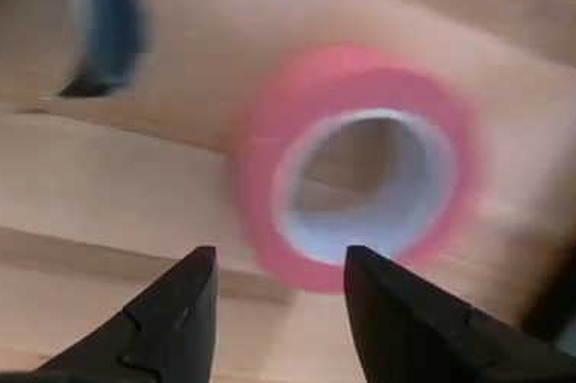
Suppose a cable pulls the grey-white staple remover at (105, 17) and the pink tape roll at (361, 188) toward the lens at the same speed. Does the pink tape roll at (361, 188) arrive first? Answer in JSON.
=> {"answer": "no"}
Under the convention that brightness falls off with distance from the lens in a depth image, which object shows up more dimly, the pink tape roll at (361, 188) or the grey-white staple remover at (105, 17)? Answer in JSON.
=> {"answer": "the pink tape roll"}
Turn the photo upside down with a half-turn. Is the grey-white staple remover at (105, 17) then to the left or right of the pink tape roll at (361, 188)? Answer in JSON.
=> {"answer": "right"}
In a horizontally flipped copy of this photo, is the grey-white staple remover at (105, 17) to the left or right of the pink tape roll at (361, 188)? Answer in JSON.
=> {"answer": "right"}
